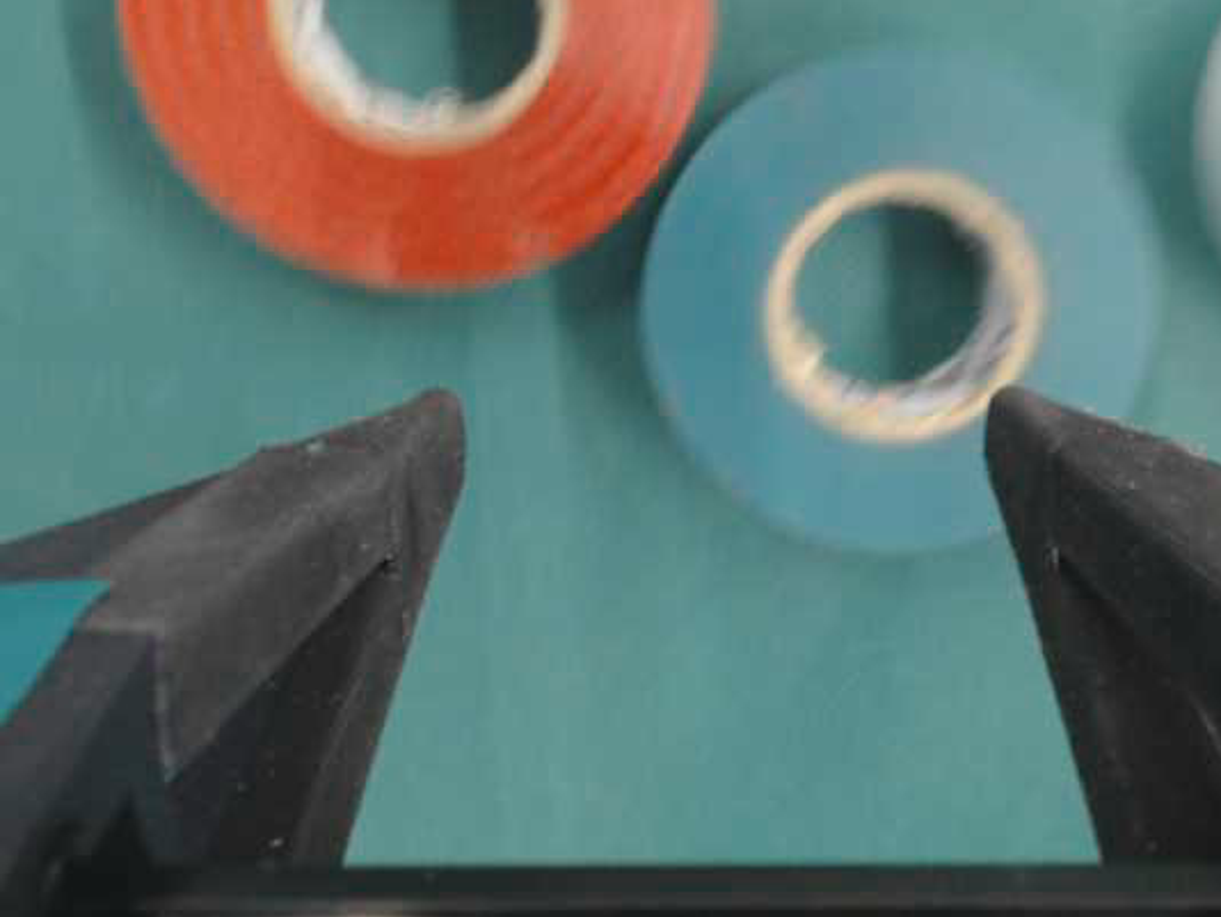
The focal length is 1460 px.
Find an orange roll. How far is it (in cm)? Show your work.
Location: (415, 42)
Endpoints: (129, 60), (707, 60)
Span in pixels = 707 - 129 = 578 px
Actual span ~ 7.4 cm
Depth = focal length * actual span / span in pixels = 1460 * 7.4 / 578 = 18.7 cm
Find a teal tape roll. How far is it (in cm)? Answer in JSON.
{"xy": [897, 300], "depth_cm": 21.7}
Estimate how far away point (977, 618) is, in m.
0.229
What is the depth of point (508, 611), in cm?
22.2
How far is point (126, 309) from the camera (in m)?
0.209
